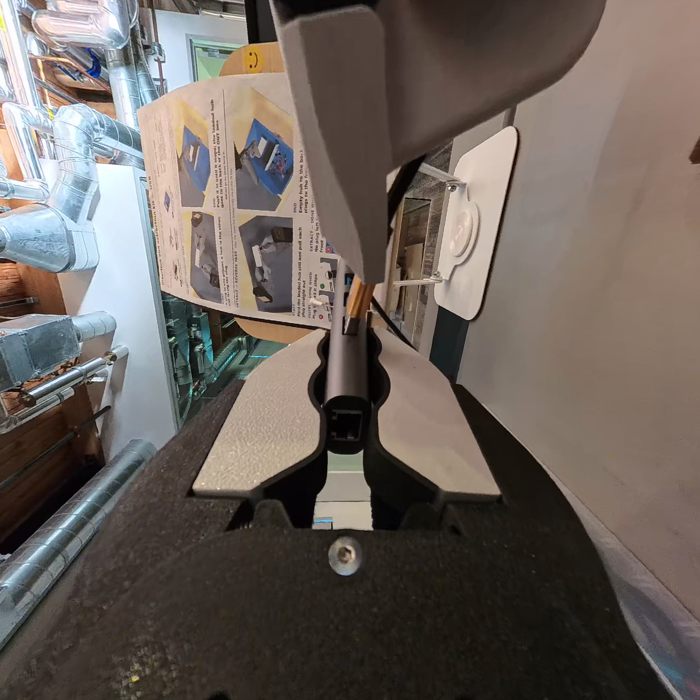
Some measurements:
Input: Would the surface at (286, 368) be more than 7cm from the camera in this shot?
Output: Yes.
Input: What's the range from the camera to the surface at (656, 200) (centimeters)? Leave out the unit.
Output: 19
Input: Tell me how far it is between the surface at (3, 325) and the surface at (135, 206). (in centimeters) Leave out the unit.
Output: 121
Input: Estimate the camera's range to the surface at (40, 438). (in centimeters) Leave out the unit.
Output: 269
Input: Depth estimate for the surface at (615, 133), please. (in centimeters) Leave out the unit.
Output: 21
